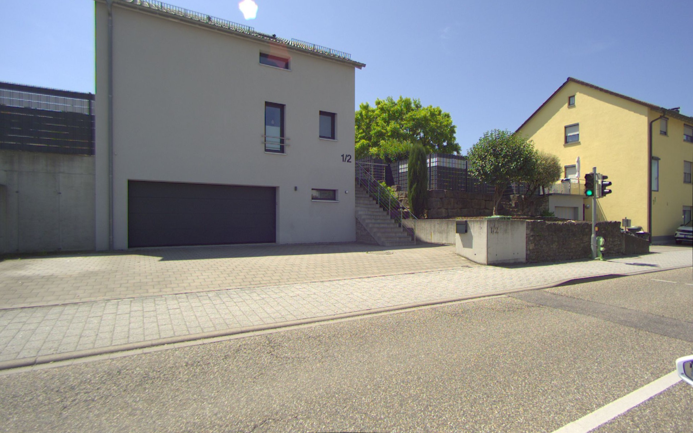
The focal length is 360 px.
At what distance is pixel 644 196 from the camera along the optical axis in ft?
69.1

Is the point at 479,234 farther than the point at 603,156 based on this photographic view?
No

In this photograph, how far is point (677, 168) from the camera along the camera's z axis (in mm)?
23468

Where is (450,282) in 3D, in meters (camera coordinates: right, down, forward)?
(2.23, 1.35, 7.81)

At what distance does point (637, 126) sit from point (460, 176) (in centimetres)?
1254

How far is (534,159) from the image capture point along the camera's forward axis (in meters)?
14.7

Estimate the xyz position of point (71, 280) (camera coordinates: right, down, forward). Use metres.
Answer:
(-4.84, 1.03, 6.20)

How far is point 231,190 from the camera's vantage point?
520 inches

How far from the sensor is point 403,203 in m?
18.2

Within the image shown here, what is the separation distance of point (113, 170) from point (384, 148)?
14.1 meters

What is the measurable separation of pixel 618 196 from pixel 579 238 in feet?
39.7

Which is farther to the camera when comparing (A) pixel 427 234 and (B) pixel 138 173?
(A) pixel 427 234

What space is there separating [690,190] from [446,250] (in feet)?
80.6

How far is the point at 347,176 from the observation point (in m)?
15.2

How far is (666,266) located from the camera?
11.8m

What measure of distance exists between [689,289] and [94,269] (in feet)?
41.7

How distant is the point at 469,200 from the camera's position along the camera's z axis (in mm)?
17589

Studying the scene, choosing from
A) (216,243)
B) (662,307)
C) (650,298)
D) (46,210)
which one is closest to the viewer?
(662,307)

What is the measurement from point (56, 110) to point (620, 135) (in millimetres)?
27952

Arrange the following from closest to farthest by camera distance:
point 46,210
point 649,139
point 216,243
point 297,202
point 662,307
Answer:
point 662,307, point 46,210, point 216,243, point 297,202, point 649,139

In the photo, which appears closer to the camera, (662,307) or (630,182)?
(662,307)

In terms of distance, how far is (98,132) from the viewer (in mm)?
10741

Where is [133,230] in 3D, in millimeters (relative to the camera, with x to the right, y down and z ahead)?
(-7063, 366, 11651)
